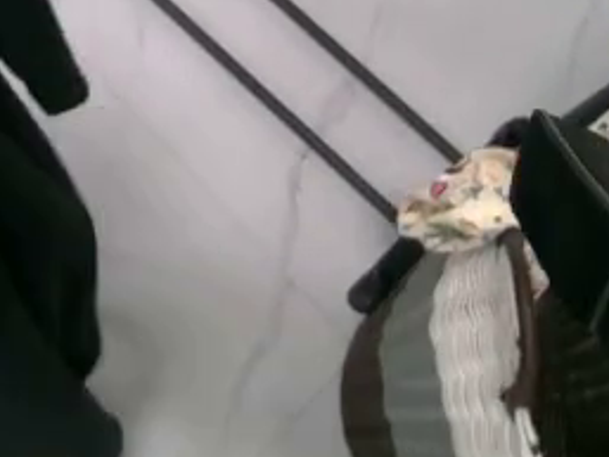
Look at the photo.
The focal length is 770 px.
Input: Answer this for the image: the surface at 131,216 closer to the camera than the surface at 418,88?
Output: yes
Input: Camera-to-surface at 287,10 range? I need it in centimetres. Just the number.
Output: 118.7
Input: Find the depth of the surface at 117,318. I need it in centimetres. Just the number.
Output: 99.3
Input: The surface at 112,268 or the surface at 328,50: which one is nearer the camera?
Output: surface at 112,268
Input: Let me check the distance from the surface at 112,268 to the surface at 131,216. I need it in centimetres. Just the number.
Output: 7.8
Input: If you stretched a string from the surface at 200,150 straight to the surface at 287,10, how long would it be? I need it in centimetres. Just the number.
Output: 27.5
